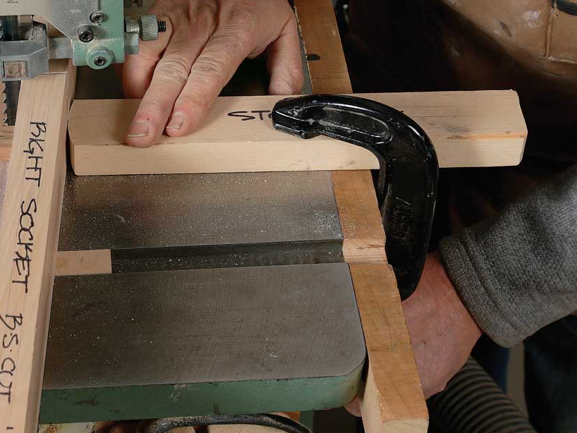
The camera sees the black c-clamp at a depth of 94 centimeters.
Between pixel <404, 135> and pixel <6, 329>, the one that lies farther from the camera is pixel <404, 135>.
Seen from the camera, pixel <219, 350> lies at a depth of 86 centimeters.
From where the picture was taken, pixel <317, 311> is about 89 centimeters away.
